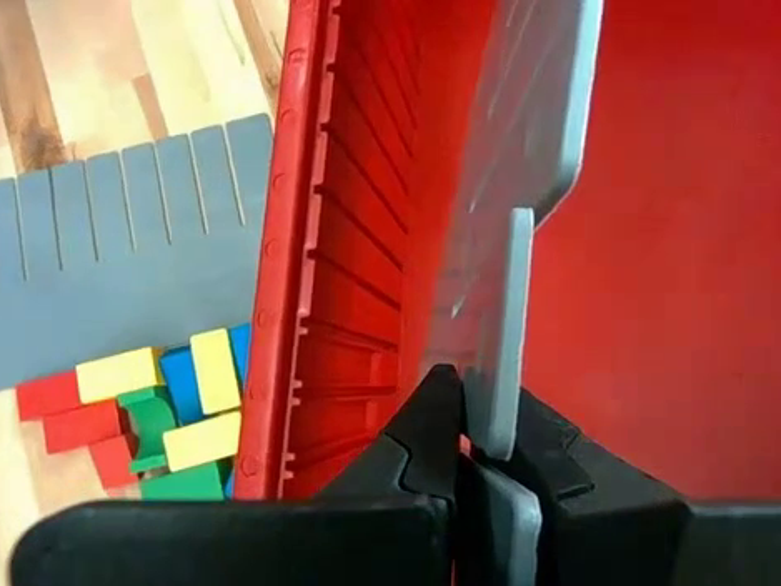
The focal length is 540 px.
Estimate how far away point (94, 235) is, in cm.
46.5
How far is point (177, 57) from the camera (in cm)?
49.1
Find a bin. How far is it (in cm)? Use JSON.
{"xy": [741, 342], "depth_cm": 35.5}
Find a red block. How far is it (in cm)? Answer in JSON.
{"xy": [49, 397], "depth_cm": 43.0}
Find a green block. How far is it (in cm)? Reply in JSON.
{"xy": [194, 483], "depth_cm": 39.9}
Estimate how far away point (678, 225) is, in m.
0.368
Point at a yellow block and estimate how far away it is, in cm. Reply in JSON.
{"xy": [203, 441], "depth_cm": 40.2}
